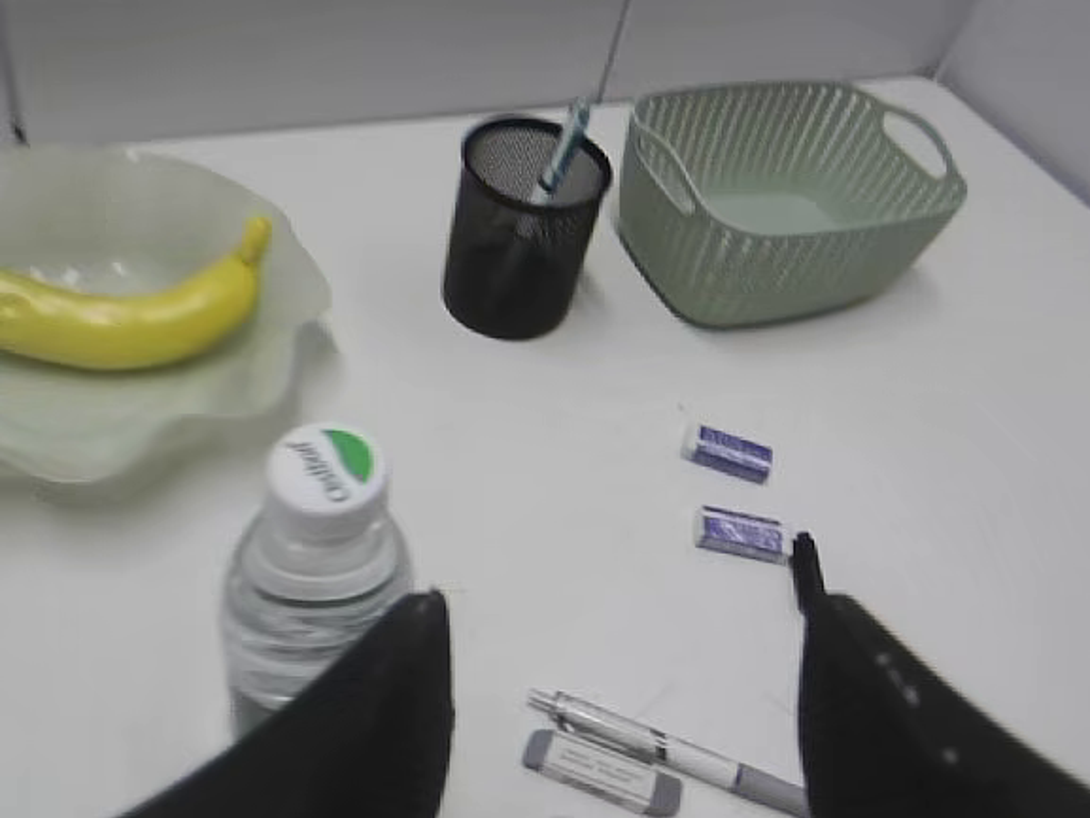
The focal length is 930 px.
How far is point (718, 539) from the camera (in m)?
0.460
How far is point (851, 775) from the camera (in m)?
0.099
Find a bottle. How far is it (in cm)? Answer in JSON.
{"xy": [322, 565], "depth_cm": 25.6}
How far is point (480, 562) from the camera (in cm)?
43.1
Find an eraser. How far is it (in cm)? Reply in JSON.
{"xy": [724, 452], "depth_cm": 49.7}
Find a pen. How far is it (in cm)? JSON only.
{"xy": [577, 716], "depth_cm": 39.0}
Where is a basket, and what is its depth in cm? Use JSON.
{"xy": [775, 206], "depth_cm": 68.4}
